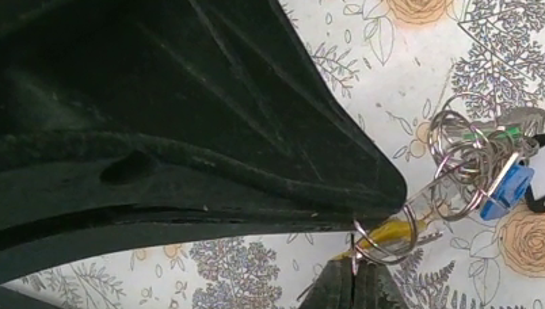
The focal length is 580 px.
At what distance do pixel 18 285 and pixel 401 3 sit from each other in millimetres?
340

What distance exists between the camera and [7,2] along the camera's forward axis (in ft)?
0.277

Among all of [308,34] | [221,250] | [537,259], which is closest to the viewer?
[537,259]

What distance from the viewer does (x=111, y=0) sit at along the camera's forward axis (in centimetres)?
10.8

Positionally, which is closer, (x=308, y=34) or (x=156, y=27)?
(x=156, y=27)

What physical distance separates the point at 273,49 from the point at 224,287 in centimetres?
26.1

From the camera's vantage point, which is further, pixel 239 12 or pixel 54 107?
pixel 239 12

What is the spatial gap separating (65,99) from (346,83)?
0.256 m

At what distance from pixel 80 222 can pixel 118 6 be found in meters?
0.039

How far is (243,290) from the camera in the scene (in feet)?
1.198

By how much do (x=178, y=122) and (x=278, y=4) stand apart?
0.131 ft

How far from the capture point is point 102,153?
0.277 feet

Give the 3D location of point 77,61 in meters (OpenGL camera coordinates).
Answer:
(-0.032, 0.015, -0.106)

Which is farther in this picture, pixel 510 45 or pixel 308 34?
pixel 308 34

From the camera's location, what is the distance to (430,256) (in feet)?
1.013

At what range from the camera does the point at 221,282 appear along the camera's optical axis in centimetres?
37.3

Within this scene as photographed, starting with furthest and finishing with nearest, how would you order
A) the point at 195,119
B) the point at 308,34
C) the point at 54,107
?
1. the point at 308,34
2. the point at 195,119
3. the point at 54,107

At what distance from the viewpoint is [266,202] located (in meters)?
0.118

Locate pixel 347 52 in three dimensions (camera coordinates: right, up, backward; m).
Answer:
(0.043, 0.057, -0.330)

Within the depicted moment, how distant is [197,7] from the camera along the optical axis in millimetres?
116

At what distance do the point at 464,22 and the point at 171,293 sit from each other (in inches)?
9.77

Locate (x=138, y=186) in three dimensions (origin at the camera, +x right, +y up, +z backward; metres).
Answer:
(-0.021, -0.005, -0.097)

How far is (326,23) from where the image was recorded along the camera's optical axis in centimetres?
33.7
